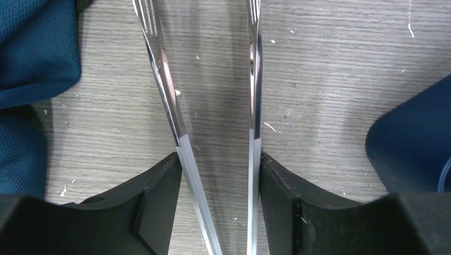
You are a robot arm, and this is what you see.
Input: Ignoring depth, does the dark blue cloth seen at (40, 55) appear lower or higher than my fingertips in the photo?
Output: higher
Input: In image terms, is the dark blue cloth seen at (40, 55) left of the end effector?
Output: yes
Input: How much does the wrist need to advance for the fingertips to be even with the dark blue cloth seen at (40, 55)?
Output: 1.3 in
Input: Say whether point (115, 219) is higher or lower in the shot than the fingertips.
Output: lower
